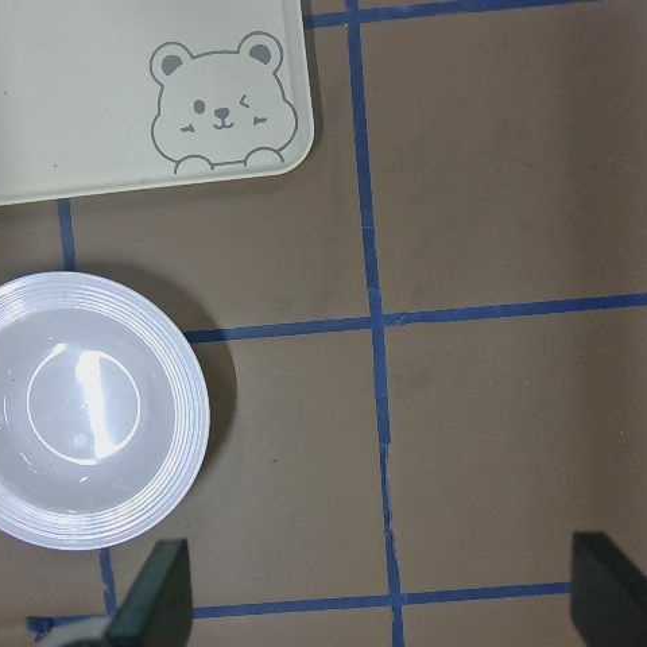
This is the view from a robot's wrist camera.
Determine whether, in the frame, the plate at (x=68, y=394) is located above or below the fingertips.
The plate at (x=68, y=394) appears above the fingertips in the frame.

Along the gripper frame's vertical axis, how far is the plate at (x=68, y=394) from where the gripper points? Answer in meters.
It's 0.040 meters down in the gripper's frame.

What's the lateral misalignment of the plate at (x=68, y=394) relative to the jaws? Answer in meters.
It comes to 0.230 meters to the left.

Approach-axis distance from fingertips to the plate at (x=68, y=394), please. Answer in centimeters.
35.5 centimeters.

